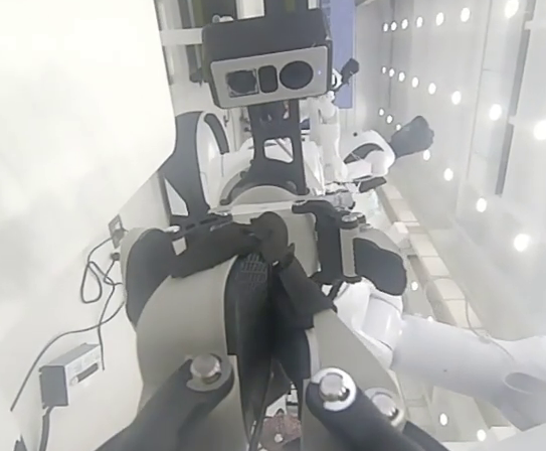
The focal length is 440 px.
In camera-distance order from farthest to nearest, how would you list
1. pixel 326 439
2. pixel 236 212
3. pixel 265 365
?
pixel 236 212 → pixel 265 365 → pixel 326 439

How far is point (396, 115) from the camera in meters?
6.49

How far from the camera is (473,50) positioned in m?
6.19

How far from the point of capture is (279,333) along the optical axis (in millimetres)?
121

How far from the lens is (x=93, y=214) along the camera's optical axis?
0.44m

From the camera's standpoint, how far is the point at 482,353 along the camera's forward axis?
55.0cm

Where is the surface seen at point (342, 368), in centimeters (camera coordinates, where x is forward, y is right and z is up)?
(9.6, 1.6, -3.2)

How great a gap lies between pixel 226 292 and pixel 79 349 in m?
1.62

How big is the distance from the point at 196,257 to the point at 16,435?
84.0cm

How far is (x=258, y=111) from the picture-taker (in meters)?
0.28

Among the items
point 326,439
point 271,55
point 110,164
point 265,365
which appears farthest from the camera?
point 110,164

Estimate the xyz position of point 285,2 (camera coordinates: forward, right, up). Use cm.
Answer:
(281.0, 7.6, 128.8)

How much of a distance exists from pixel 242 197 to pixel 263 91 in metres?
0.07

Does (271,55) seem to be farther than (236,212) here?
No

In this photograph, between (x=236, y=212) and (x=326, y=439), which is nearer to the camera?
(x=326, y=439)

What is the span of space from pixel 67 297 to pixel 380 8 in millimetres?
6376

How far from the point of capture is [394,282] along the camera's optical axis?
0.21 meters

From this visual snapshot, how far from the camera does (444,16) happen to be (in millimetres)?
6405

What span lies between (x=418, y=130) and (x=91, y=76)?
2.39 m

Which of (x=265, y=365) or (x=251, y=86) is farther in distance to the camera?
(x=251, y=86)

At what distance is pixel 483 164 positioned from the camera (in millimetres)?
6136

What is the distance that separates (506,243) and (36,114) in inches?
242.23

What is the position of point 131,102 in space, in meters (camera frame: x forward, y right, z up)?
(0.552, -0.167, 0.140)
